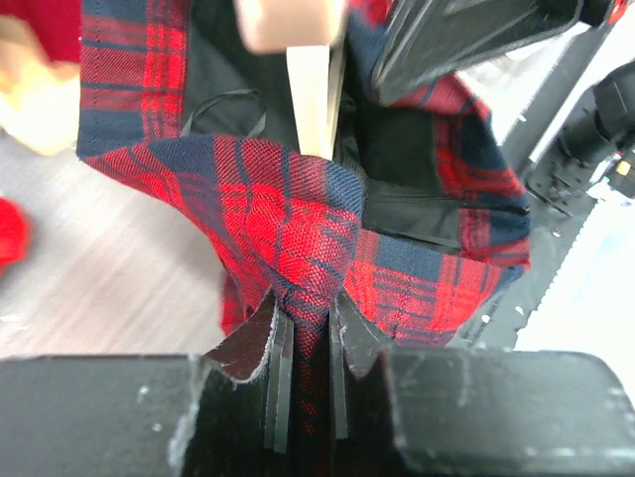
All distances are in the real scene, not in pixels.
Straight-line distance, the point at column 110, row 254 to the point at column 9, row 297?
114 mm
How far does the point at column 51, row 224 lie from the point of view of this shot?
446 mm
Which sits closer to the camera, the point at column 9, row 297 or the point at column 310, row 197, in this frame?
The point at column 310, row 197
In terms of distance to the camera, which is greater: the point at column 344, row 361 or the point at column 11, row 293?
The point at column 11, row 293
